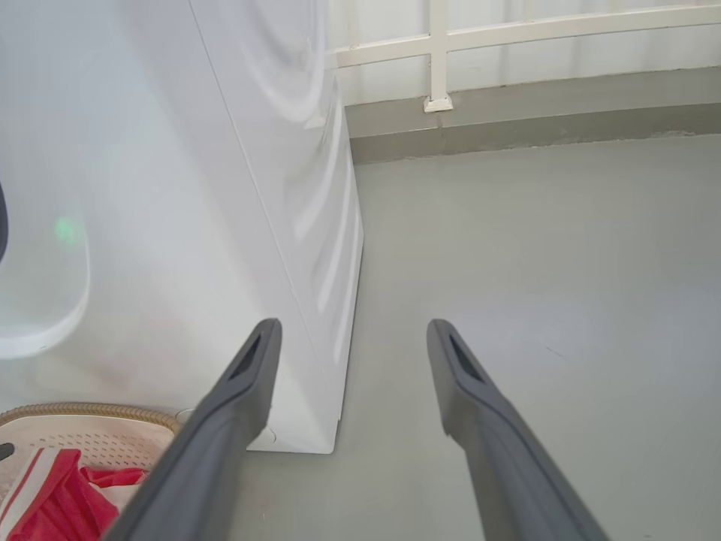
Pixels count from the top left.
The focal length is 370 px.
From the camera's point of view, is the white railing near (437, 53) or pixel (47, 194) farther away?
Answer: white railing near (437, 53)
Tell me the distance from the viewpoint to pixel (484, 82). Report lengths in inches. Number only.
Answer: 42.4
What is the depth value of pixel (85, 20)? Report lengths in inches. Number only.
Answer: 5.5
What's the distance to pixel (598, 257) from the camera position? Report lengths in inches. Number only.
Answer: 24.4
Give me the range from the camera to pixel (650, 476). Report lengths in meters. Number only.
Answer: 0.368
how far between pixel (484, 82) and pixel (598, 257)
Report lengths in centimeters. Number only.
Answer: 68.0
